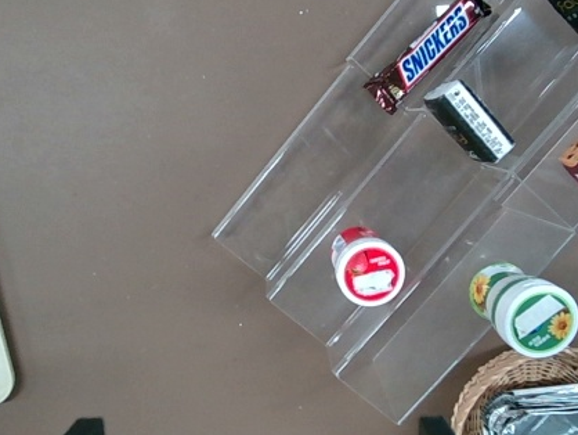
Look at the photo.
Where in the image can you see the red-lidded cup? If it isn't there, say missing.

(368, 269)

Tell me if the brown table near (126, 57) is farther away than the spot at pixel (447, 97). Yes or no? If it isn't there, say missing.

Yes

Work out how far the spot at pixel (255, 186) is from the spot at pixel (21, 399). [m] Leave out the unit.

0.369

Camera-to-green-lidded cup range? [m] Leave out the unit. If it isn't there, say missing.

0.372

